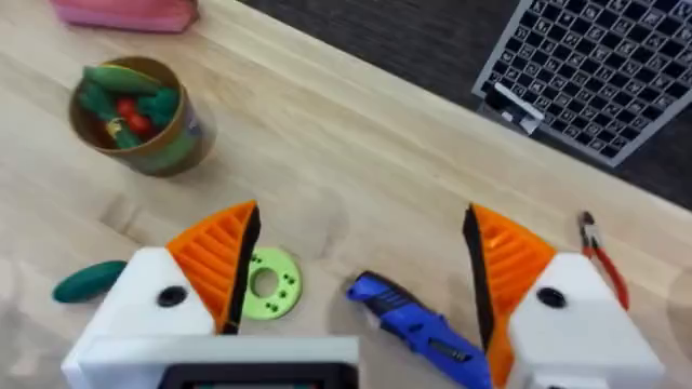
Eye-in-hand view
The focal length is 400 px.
Distance of the utility knife from the lens in mm? Number only.
455
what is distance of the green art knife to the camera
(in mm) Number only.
No green art knife in this image.
